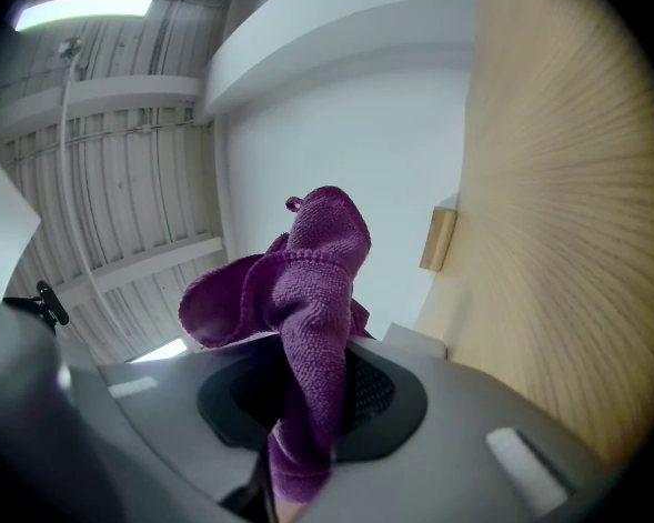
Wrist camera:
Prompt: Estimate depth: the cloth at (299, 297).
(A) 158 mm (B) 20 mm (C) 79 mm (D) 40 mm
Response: (C) 79 mm

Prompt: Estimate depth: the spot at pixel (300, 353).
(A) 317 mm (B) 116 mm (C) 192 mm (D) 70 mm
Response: (D) 70 mm

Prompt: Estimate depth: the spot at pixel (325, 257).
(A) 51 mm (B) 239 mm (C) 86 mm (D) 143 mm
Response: (C) 86 mm

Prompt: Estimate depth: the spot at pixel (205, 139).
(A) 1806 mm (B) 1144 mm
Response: (B) 1144 mm

